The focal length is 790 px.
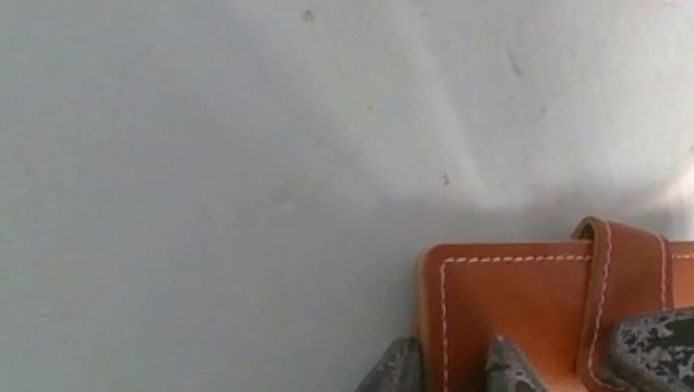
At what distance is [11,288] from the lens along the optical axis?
0.111m

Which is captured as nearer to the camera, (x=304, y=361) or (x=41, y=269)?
(x=41, y=269)

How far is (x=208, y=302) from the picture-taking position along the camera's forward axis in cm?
12.7

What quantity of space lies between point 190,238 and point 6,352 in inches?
1.15

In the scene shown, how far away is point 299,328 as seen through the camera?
0.137m

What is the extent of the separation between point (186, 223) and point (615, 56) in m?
0.103

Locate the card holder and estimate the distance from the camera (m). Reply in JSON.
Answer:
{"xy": [514, 299], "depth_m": 0.151}

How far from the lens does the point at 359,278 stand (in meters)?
0.143

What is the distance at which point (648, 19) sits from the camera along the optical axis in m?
0.176

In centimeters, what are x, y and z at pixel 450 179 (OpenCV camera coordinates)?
(2.0, -0.3, 15.1)

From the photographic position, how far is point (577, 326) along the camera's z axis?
0.158m

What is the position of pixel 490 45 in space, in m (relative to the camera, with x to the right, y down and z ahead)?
(0.028, -0.029, 0.151)

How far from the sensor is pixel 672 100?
18.7 centimetres

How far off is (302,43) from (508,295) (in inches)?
2.40

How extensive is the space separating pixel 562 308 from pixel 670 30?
7.5 centimetres

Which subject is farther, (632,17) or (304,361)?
(632,17)

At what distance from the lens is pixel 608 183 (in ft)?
0.583
